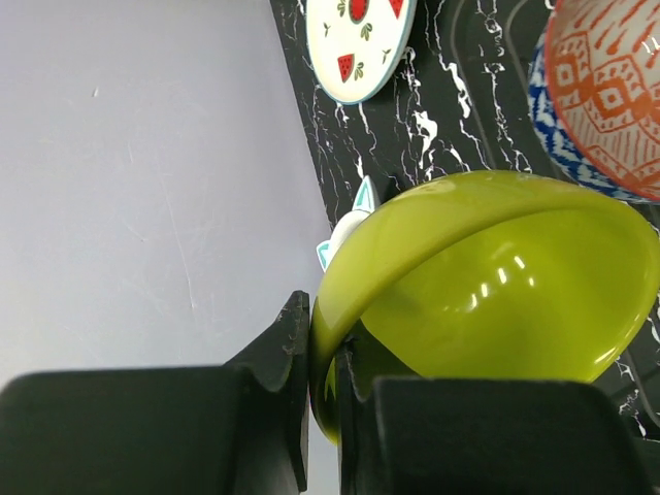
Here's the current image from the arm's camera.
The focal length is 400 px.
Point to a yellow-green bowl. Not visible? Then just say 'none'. x=494, y=299
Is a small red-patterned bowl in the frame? yep
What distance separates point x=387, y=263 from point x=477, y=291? 92 millimetres
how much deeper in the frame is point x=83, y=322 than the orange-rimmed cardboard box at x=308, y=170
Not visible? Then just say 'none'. none
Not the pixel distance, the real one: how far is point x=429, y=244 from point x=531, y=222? 81 millimetres
